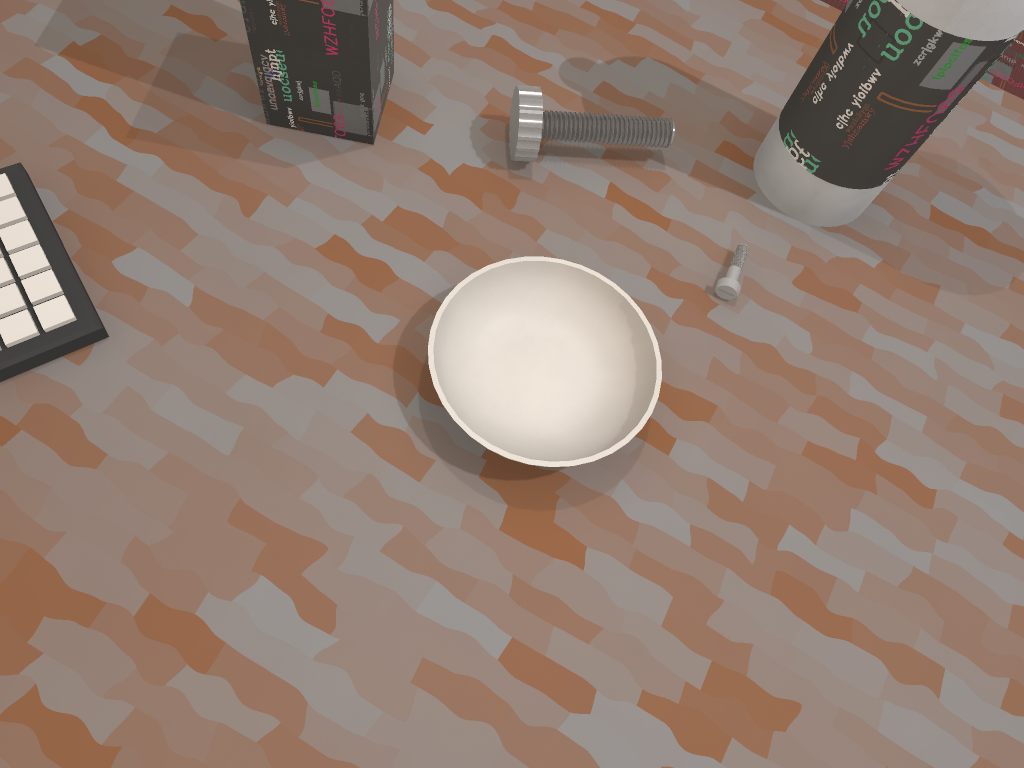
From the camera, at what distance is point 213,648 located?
345 mm

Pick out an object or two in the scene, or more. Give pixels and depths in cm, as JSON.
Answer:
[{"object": "bowl", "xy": [544, 361], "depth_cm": 43.3}]

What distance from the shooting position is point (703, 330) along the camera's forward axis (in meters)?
0.463

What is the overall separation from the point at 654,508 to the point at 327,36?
0.328 metres

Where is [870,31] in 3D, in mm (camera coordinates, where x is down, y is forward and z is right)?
(-195, 403, 199)

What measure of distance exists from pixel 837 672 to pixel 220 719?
1.010 ft

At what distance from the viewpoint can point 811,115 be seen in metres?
0.460

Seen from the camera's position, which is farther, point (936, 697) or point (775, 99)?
point (775, 99)

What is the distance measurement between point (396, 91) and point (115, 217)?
0.206m

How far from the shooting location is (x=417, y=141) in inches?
19.65

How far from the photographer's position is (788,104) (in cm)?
48.7

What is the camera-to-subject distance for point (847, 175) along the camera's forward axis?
1.543 feet

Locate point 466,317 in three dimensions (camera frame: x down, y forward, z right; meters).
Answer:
(-0.039, 0.425, -0.027)

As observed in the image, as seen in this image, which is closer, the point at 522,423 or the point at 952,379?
the point at 522,423

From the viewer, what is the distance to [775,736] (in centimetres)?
36.3

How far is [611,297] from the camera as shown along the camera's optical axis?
0.433 m

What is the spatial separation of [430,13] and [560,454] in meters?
0.371
